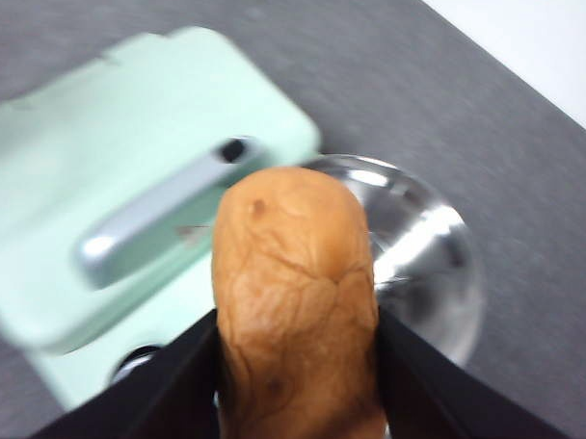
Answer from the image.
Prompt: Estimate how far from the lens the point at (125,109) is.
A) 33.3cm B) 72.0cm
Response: A)

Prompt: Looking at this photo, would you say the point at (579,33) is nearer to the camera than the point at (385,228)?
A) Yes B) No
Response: B)

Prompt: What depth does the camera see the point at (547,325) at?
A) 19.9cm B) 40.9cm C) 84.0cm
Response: B)

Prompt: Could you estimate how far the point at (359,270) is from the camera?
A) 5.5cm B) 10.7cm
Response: B)

